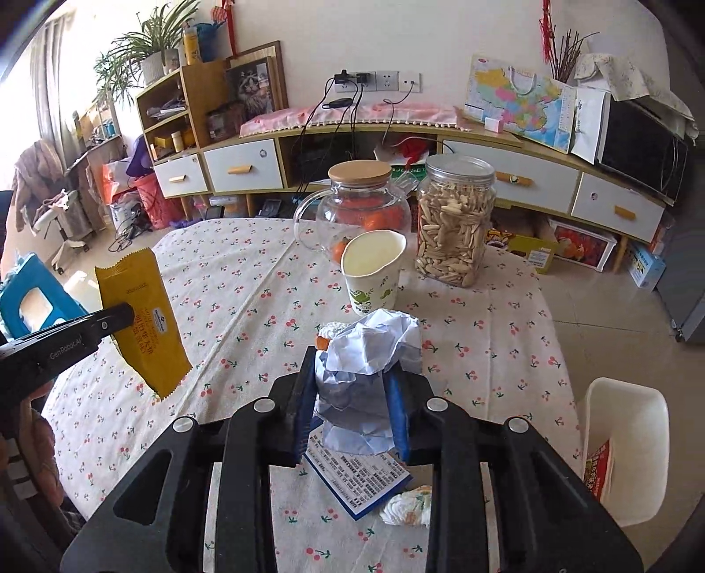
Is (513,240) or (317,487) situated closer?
(317,487)

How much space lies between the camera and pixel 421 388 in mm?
88

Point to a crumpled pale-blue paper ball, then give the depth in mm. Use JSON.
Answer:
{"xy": [370, 353], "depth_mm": 98}

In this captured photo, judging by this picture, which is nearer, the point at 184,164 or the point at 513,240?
the point at 513,240

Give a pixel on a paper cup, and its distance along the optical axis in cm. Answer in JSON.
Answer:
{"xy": [375, 278], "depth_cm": 25.9}

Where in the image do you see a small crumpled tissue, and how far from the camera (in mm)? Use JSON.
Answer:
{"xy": [408, 507], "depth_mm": 146}

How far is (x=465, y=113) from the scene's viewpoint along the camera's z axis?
0.774m

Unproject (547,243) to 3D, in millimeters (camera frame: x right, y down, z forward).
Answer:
(638, -147, 714)

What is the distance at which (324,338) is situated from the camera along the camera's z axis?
0.278 m

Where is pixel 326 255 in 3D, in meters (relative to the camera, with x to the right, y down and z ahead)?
(-0.038, -0.047, 0.392)

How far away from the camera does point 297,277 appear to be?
378 mm

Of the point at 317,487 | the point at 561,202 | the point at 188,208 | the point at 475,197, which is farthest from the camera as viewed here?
the point at 188,208

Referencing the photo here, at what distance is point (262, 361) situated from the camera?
0.282 metres

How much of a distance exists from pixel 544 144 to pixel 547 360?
85.8 cm

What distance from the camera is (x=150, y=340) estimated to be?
182mm

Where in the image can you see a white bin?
[626, 441]

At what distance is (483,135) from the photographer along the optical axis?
0.645m

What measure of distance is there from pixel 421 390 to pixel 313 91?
1.211 metres

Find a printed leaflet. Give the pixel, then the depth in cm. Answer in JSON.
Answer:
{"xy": [361, 476], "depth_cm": 17.3}

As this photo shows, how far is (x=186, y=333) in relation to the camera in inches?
12.27

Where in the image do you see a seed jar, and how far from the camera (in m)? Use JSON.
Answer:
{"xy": [454, 229], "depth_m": 0.302}

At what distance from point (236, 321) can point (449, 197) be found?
295mm

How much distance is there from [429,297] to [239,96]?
1.265m
